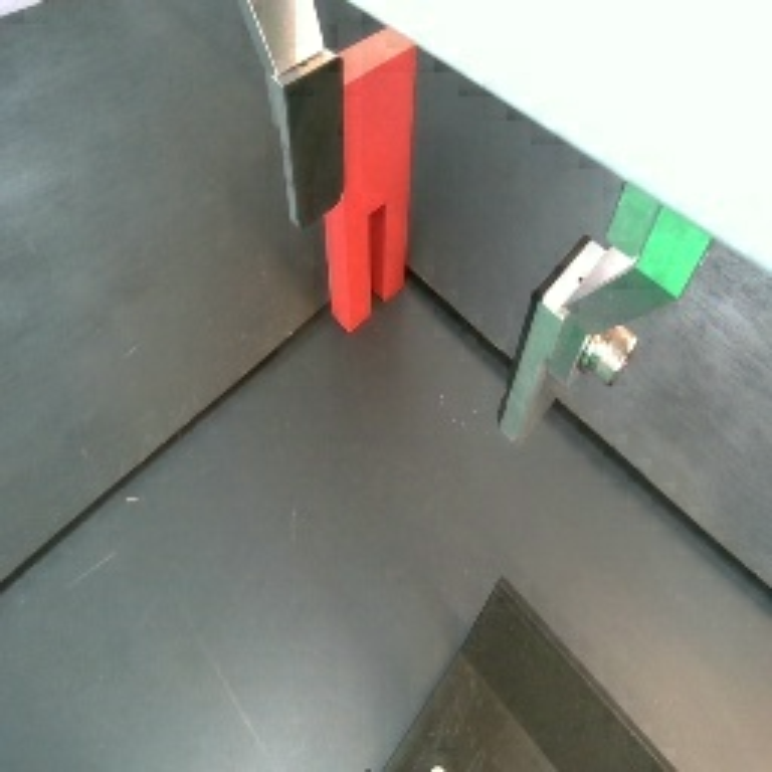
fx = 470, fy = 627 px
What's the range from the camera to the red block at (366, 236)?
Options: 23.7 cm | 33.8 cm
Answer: 33.8 cm
